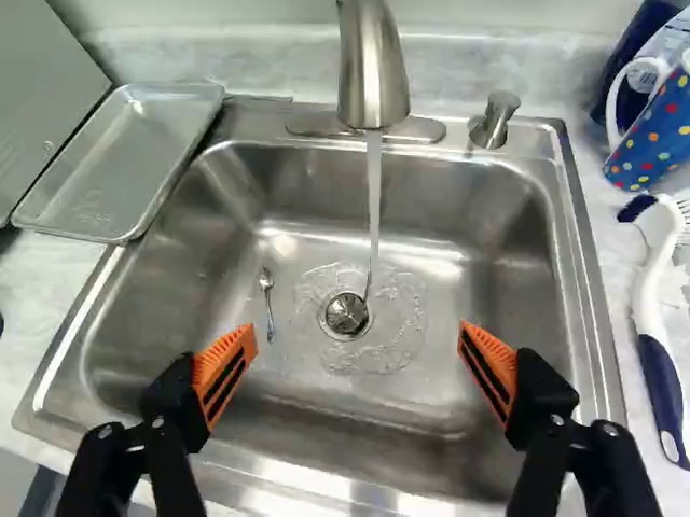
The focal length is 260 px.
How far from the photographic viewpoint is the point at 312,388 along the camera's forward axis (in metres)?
0.467

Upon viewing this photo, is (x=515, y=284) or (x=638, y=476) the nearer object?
(x=638, y=476)

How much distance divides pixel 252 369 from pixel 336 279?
23.6 cm

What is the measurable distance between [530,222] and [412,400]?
33.5cm

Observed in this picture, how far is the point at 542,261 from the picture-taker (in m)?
0.323

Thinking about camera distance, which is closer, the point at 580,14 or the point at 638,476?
the point at 638,476

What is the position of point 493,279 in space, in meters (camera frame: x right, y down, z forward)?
(0.237, 0.014, 0.444)

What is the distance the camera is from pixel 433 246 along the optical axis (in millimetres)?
526

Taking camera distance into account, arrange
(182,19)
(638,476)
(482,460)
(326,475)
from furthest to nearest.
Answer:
(182,19)
(482,460)
(326,475)
(638,476)

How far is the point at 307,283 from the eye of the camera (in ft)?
1.796

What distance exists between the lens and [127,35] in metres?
0.422

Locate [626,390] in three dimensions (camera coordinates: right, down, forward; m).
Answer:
(0.266, 0.117, 0.245)

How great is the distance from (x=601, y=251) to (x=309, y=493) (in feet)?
1.351

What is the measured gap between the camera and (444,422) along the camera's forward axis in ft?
1.366

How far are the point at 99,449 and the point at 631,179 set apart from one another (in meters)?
0.526

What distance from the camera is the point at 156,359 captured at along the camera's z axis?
38.9 centimetres

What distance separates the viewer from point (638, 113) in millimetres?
311
